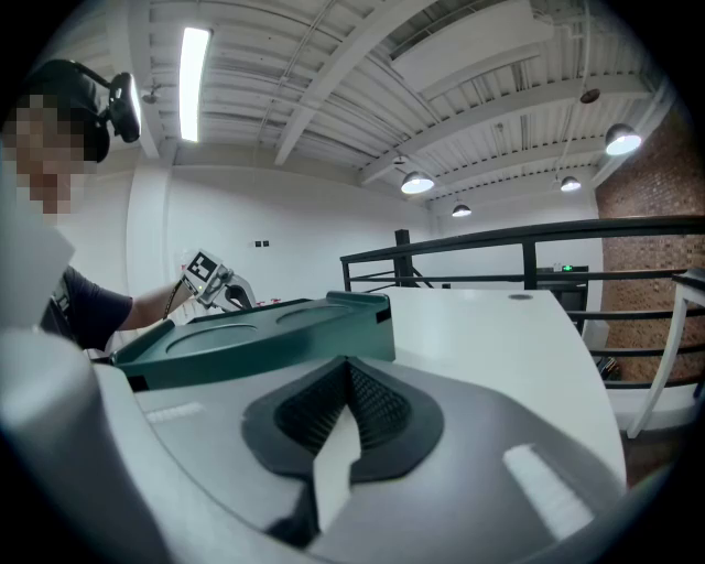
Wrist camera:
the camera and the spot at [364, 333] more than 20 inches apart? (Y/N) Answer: N
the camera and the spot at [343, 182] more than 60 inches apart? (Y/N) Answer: Y
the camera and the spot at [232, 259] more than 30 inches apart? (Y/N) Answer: Y
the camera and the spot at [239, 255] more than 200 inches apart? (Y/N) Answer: N
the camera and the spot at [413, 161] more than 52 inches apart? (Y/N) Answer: Y
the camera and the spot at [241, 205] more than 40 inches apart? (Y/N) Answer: Y
